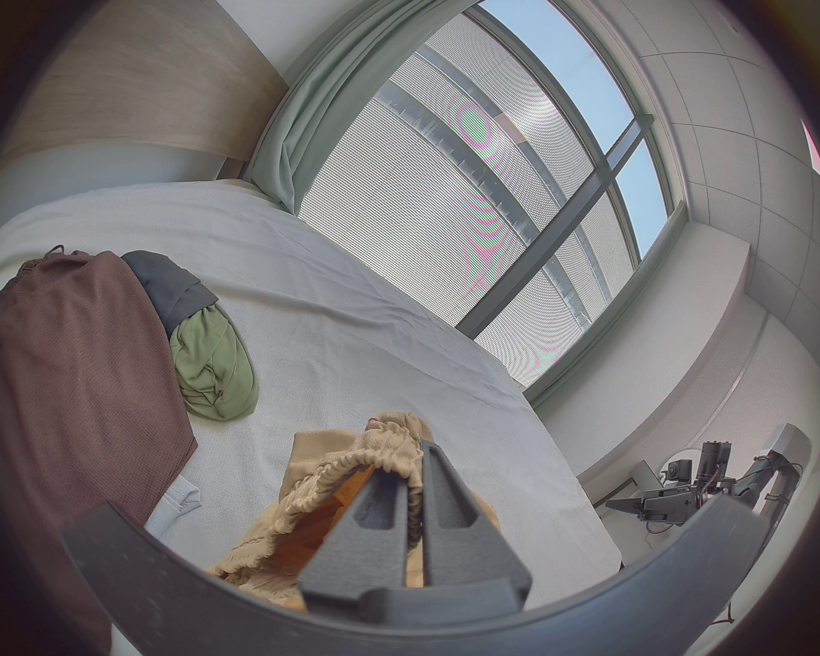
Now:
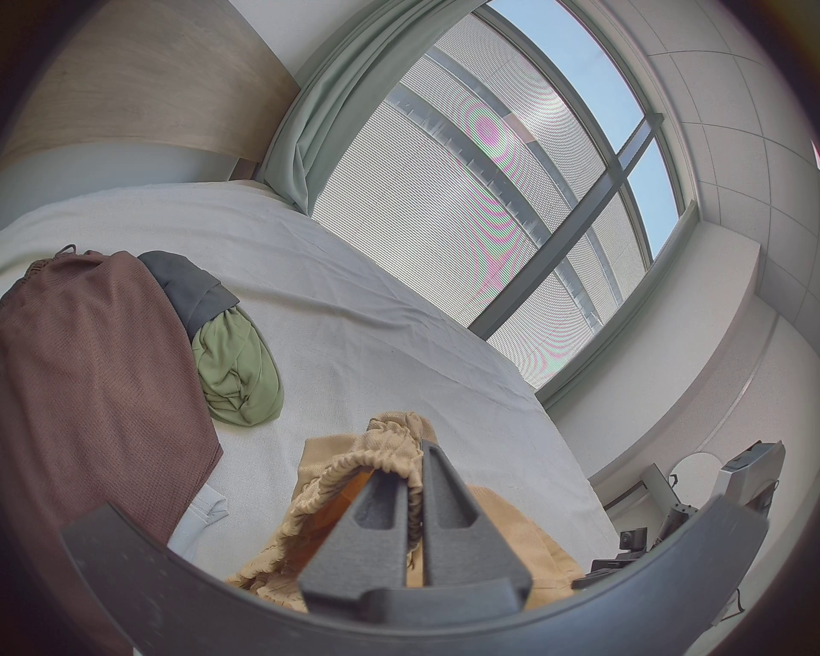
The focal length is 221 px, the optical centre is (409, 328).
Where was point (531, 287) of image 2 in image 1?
[518, 286]
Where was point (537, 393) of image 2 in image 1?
[525, 392]
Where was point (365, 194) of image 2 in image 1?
[352, 194]
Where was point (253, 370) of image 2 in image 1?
[227, 366]
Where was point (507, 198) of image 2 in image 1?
[497, 198]
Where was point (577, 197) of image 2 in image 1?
[566, 197]
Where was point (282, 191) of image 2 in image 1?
[268, 190]
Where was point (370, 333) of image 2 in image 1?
[351, 332]
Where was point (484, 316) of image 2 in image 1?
[472, 315]
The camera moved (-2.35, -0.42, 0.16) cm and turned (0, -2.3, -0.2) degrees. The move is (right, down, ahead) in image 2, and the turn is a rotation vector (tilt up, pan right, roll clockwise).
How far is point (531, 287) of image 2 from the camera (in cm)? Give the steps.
Match in image 1: (518, 286)
Lens distortion: too large to triangulate
Depth ≈ 132.0 cm
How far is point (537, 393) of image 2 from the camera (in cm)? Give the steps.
Match in image 1: (525, 392)
Lens distortion: too large to triangulate
Depth ≈ 176.5 cm
